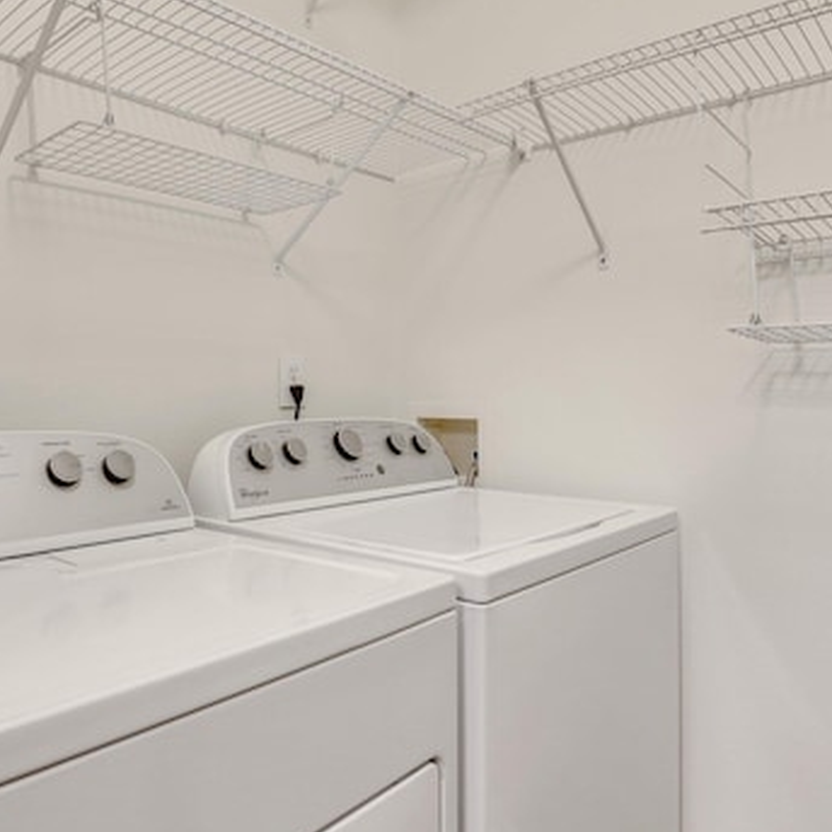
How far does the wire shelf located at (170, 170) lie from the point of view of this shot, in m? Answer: 1.261 m
